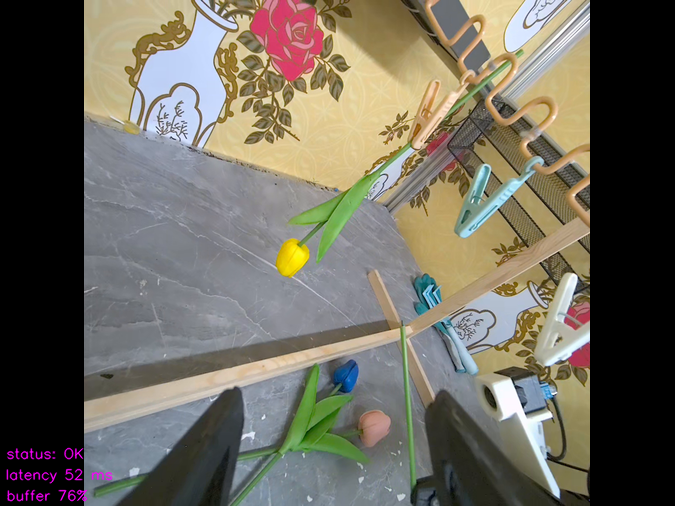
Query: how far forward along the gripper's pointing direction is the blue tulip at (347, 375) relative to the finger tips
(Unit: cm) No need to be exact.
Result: Approx. 21 centimetres
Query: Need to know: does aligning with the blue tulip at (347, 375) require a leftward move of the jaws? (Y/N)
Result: N
